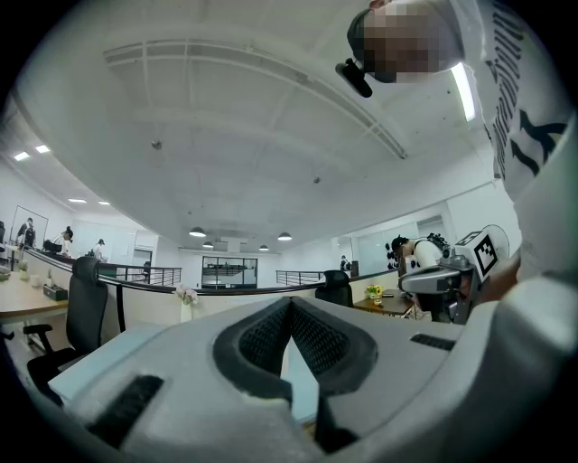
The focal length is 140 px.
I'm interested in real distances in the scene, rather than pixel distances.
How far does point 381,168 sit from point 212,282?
8.477 m

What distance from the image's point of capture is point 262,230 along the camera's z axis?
6675 millimetres

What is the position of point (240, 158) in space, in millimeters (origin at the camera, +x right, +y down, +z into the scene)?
(-1098, -1643, 2839)

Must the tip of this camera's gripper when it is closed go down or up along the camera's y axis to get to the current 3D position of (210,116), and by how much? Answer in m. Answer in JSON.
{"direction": "up", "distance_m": 2.047}

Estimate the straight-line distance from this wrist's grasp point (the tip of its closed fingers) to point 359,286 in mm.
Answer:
1744

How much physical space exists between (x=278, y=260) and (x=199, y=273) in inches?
174.49

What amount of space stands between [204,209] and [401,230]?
7060 mm

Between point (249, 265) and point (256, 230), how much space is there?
2.226m

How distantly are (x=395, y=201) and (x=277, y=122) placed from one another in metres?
3.025

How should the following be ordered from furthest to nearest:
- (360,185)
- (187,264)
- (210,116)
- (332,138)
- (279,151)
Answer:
1. (187,264)
2. (360,185)
3. (279,151)
4. (332,138)
5. (210,116)

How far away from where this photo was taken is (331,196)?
4273mm

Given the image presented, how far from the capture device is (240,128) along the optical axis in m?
2.142

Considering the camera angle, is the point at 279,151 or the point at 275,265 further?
the point at 275,265

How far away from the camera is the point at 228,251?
6.527 metres

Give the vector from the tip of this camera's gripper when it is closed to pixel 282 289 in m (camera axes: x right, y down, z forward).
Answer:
(-0.060, 0.453, 0.985)

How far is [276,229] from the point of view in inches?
258.49

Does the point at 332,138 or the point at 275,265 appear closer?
the point at 332,138

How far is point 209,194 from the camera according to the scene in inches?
152.33

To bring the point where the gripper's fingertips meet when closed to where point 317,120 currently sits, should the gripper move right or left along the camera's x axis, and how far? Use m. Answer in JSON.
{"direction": "right", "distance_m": 0.520}

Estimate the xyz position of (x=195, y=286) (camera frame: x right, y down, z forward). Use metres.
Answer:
(-4.730, 2.871, 5.878)

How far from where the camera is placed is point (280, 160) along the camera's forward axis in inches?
117.17

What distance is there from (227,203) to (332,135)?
3.841 meters

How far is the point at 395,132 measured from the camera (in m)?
1.808

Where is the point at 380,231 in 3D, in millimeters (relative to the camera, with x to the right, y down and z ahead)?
(3481, 75, 4575)

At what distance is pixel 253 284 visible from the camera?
7.183m

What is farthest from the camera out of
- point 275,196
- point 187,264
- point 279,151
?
point 187,264
